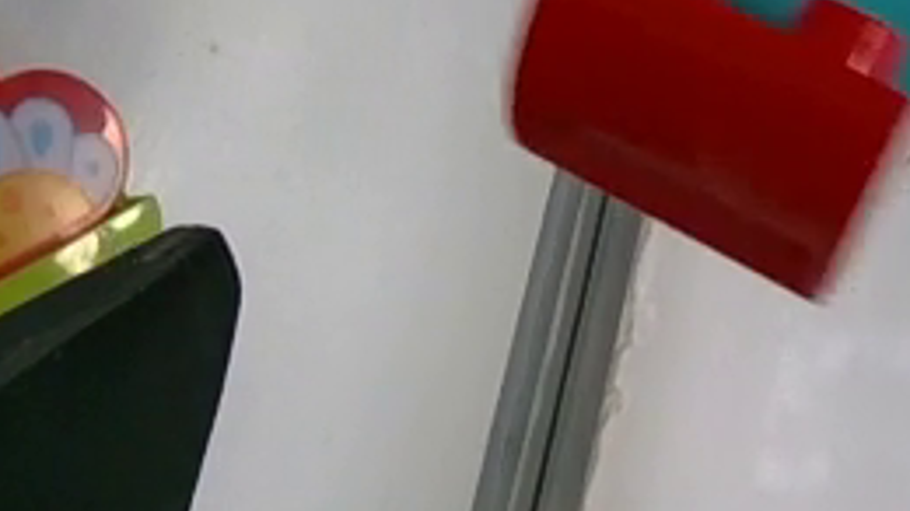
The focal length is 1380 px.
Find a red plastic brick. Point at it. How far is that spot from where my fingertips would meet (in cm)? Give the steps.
Where the fingertips would meet: at (584, 271), depth ≈ 14.9 cm
Red plastic brick: at (729, 124), depth ≈ 11.0 cm
Ahead = object depth - fingertip depth = 11.0 - 14.9 = -3.9 cm
Right of the fingertips ≈ 1.3 cm
Down from the fingertips ≈ -1.6 cm
Distance = √(ahead² + right² + down²) = √((-3.9)² + 1.3² + (-1.6)²) = 4.4 cm
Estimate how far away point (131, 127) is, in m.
0.354
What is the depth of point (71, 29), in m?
0.344
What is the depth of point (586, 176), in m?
0.118
